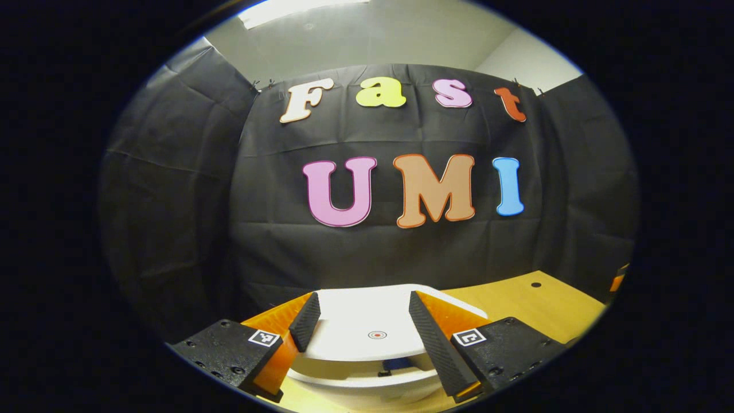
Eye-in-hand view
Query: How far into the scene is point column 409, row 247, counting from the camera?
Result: Around 672 mm.
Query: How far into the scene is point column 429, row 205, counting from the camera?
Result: Around 652 mm.
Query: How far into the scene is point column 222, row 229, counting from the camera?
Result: Around 610 mm.
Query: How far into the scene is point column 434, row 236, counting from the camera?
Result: Around 663 mm.
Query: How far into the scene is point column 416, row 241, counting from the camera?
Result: Around 669 mm.
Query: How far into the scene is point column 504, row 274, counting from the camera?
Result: Around 615 mm.
